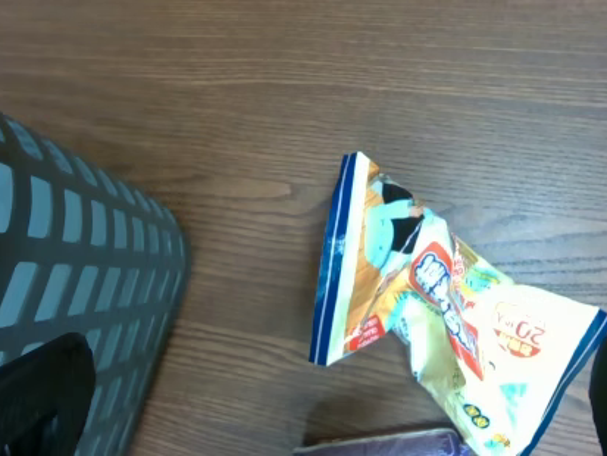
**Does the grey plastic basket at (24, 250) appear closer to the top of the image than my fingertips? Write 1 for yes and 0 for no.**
1.

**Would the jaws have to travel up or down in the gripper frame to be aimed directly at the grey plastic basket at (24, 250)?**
Down.

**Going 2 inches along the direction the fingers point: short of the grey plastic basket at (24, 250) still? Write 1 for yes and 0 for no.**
1

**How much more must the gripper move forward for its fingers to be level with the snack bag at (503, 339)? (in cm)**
17.0 centimeters.

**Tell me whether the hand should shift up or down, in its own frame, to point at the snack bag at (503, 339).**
Down.

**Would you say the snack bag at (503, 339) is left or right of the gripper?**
Right.

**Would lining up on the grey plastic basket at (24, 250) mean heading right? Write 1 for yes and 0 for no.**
0

